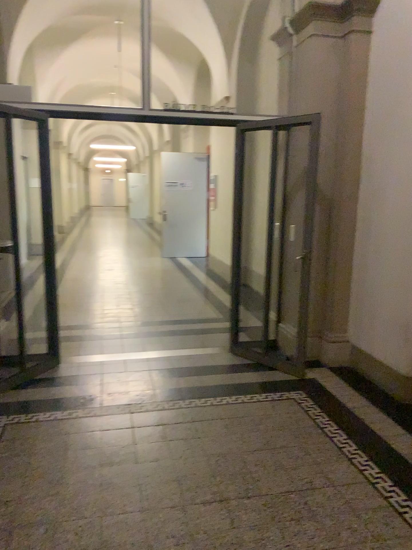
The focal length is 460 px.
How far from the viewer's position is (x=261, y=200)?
4867mm

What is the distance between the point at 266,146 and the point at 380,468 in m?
3.22

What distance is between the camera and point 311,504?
226 centimetres

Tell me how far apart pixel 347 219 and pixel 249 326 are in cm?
136

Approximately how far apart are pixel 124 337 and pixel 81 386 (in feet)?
3.77

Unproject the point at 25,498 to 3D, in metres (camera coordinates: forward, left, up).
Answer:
(2.26, 0.89, -1.14)

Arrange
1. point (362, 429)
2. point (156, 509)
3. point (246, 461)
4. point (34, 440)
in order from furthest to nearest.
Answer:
point (362, 429) > point (34, 440) > point (246, 461) > point (156, 509)

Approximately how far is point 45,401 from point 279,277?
7.81 feet

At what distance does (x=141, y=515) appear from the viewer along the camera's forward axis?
217 centimetres

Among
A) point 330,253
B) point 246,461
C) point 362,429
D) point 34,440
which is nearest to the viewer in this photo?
point 246,461

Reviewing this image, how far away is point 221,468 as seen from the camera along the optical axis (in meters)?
2.55

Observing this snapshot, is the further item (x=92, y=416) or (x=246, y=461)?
(x=92, y=416)

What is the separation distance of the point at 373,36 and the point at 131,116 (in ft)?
6.70

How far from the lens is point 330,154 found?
394cm

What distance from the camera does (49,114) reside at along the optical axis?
357 cm

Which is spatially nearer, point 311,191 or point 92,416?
point 92,416

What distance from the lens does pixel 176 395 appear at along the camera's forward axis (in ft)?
11.3

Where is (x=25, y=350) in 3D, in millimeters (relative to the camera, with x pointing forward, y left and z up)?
(4012, 1578, -714)

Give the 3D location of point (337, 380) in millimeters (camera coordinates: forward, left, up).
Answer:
(3773, -1090, -920)

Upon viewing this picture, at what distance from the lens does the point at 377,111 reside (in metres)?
3.62

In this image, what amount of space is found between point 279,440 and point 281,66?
11.1ft

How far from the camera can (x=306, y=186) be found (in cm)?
358

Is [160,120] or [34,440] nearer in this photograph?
[34,440]
